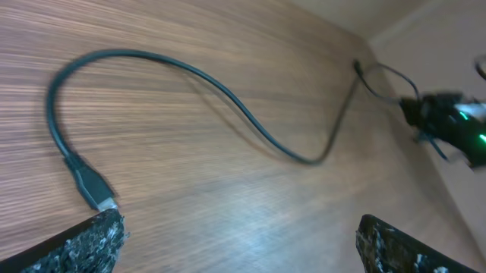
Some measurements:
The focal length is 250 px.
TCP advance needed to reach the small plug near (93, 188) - 60 millimetres
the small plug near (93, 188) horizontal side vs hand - Left
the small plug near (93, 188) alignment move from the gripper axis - Left: 99 millimetres / down: 31 millimetres
